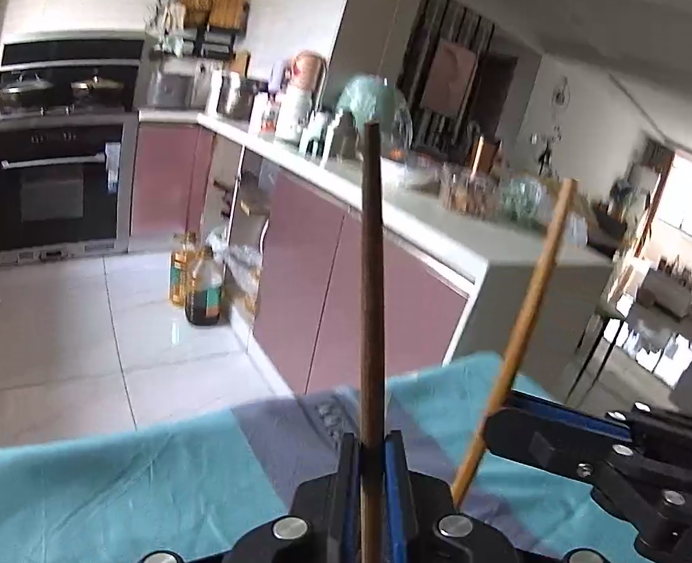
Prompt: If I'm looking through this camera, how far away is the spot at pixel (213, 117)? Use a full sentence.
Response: The spot at pixel (213, 117) appears at a camera distance of 1922 millimeters.

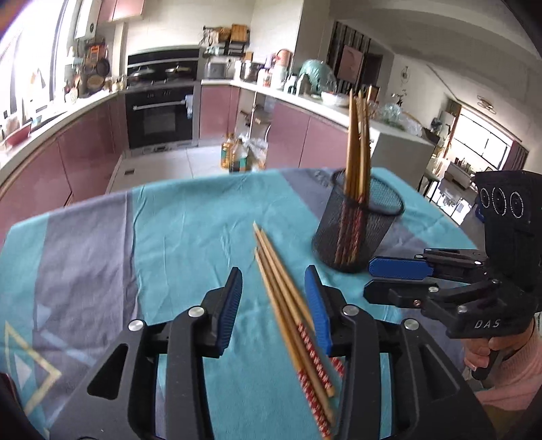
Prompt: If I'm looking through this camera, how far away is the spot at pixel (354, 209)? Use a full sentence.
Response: The spot at pixel (354, 209) appears at a camera distance of 201 millimeters.

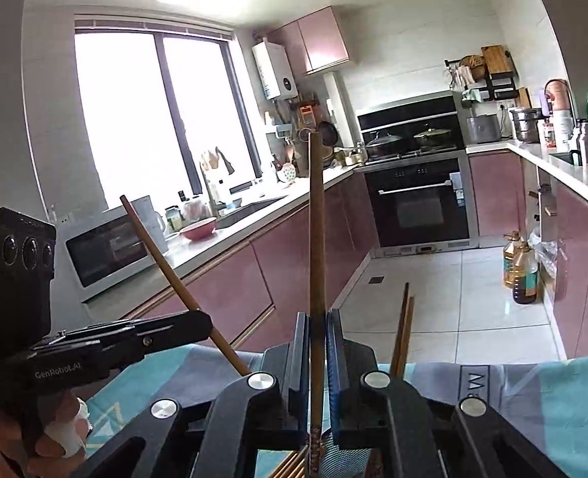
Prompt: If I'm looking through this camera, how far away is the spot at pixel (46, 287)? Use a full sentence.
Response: The spot at pixel (46, 287) appears at a camera distance of 156 millimeters.

